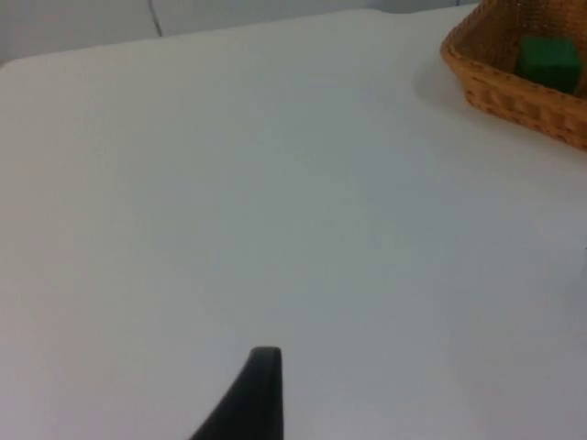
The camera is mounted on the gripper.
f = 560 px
<question>Guess how far the green cube near (548, 61) is from the lens. Round it. Answer in a sentence.</question>
<answer>The camera sees the green cube near (548, 61) at a depth of 54cm.</answer>
<question>Any idea how far pixel (191, 126) is from the green cube near (548, 61)? Round it. Answer in a sentence.</question>
<answer>The Euclidean distance from pixel (191, 126) to the green cube near (548, 61) measures 37cm.</answer>
<question>What is the depth value of pixel (490, 191)? Round it. Answer in a sentence.</question>
<answer>The depth of pixel (490, 191) is 53cm.</answer>
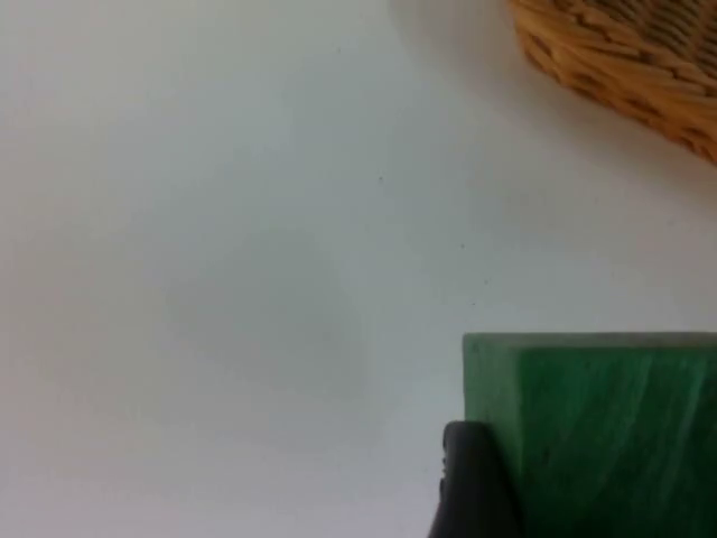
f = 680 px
<question>Guess how far pixel (205, 234) is from the lens. Round it. Answer in a sentence.</question>
<answer>The camera sees pixel (205, 234) at a depth of 27cm.</answer>
<question>Any idea how far the green cube near (611, 438) is from pixel (70, 39)? Round it. Answer in a sentence.</question>
<answer>The Euclidean distance from the green cube near (611, 438) to pixel (70, 39) measures 26cm.</answer>
<question>What is the depth value of the green cube near (611, 438)? Round it. Answer in a sentence.</question>
<answer>The depth of the green cube near (611, 438) is 9cm.</answer>
